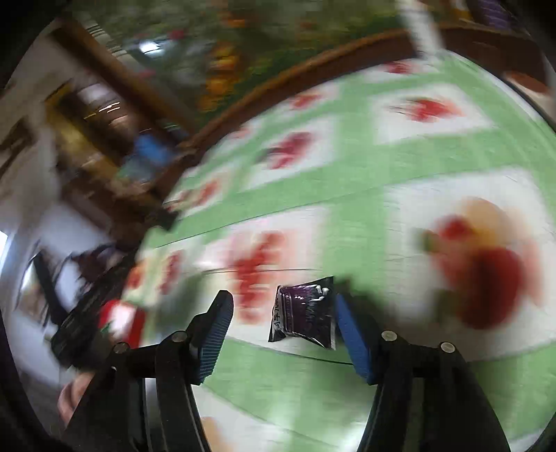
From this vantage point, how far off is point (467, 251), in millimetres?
98 mm
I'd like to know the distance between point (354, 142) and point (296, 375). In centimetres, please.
23.9 cm
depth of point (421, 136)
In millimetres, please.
164 mm
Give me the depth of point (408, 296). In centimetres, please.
11.2 cm
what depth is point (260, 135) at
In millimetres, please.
420 mm
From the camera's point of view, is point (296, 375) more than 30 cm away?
no
